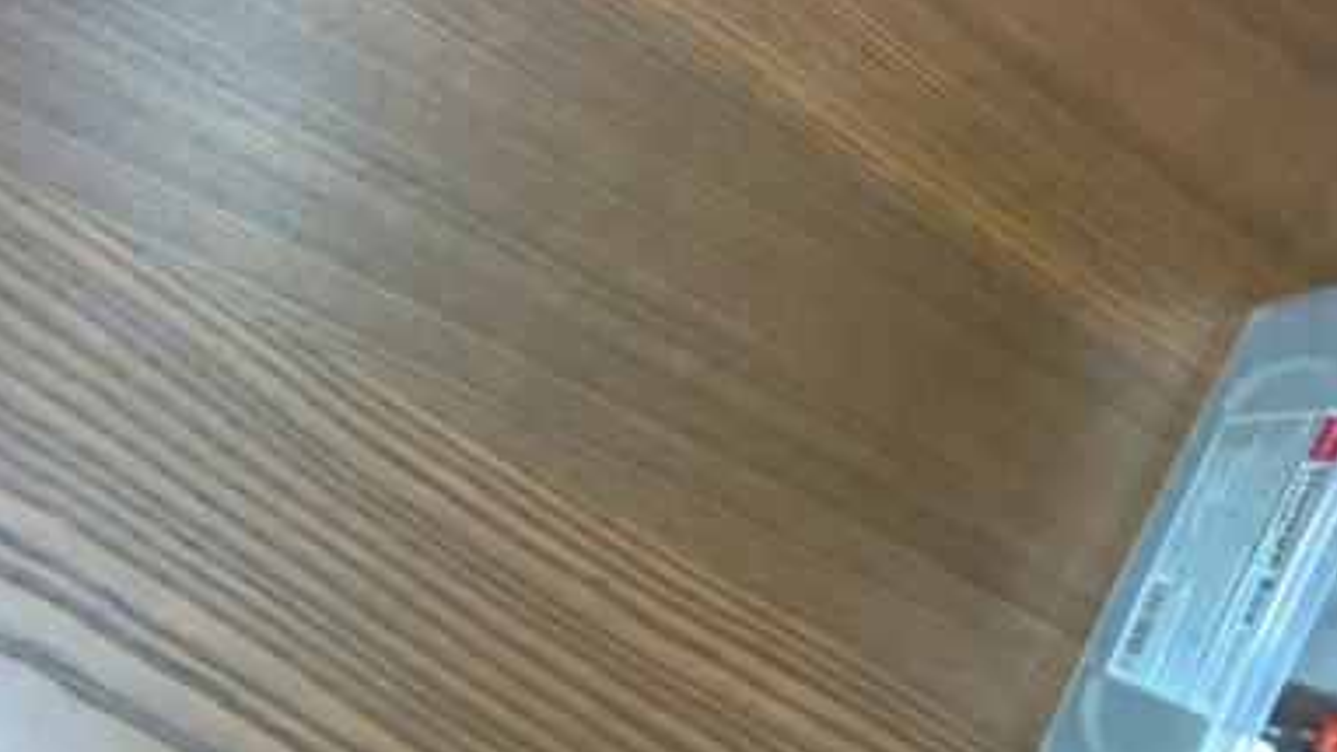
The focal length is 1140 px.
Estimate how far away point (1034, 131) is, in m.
0.326
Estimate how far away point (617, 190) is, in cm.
30.8
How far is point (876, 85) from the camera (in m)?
0.317
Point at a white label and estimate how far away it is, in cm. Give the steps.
Location: (1275, 452)
Opposite edges: (1155, 694), (1292, 415)
Size in the image = √((1292 - 1155)² + (694 - 415)²) = 311 px
Actual size ≈ 7.9 cm
Distance from the camera = focal length × actual size / size in the image = 1140 × 7.9 / 311 = 29.0 cm
